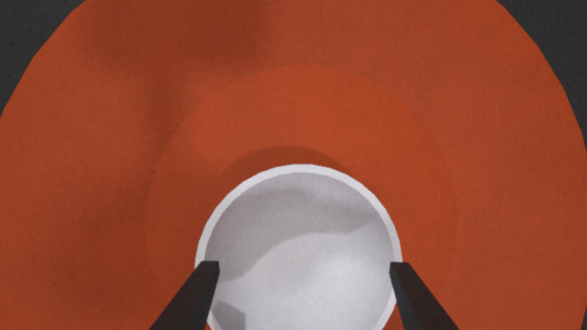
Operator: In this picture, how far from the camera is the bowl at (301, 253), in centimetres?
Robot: Around 14.1 cm
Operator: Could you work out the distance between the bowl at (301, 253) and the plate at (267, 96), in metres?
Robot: Around 0.069 m
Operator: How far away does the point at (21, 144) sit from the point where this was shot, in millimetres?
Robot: Around 120 mm
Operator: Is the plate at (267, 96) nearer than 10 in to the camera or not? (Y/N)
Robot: Y
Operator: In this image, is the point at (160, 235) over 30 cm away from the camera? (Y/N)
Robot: N
